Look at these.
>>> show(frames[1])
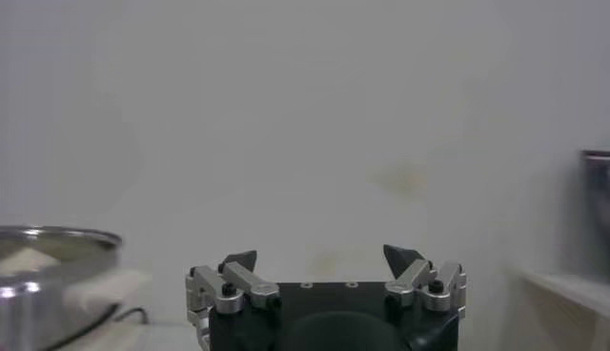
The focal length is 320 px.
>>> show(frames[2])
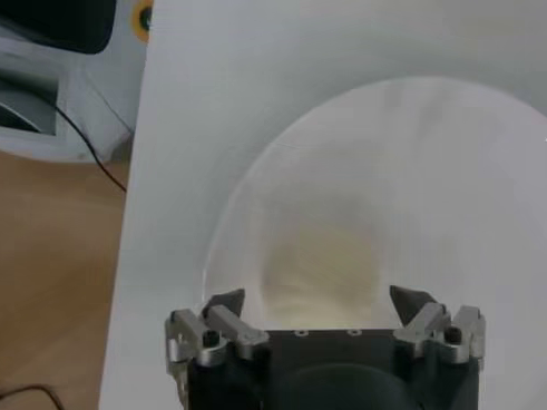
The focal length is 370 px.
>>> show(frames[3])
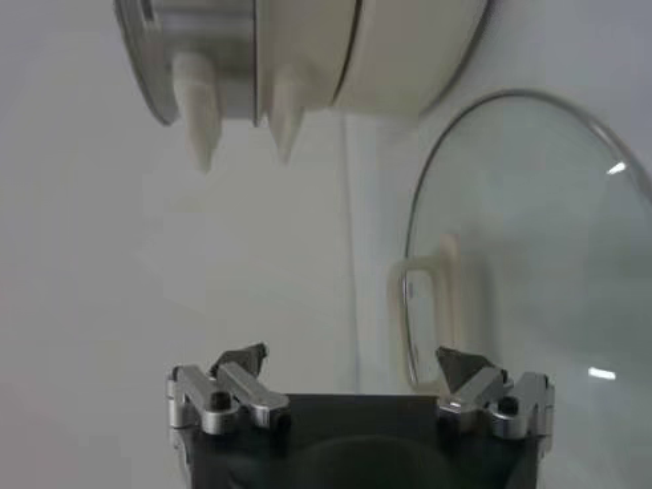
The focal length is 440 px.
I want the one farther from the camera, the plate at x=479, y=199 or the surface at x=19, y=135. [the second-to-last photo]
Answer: surface at x=19, y=135
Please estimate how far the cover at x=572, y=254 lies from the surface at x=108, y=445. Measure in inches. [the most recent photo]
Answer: 24.6
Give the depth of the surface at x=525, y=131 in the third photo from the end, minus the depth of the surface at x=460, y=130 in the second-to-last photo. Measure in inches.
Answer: 15.6
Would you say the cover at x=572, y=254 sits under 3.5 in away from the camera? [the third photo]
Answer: Nope
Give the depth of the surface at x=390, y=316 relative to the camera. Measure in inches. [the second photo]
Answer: 10.4
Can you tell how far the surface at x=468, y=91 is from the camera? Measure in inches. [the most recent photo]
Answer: 12.1
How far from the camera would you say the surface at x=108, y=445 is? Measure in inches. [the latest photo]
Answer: 23.4
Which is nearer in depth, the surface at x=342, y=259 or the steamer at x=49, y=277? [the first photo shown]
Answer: steamer at x=49, y=277
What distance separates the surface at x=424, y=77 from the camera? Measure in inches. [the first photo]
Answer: 25.4
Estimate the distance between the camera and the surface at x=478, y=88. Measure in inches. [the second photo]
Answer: 9.4
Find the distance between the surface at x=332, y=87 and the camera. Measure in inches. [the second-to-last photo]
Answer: 10.4
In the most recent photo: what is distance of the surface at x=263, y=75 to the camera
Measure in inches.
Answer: 11.0
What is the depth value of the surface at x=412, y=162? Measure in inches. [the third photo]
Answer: 16.3
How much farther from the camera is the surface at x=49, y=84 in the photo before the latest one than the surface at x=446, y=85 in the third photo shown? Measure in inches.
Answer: 16.6
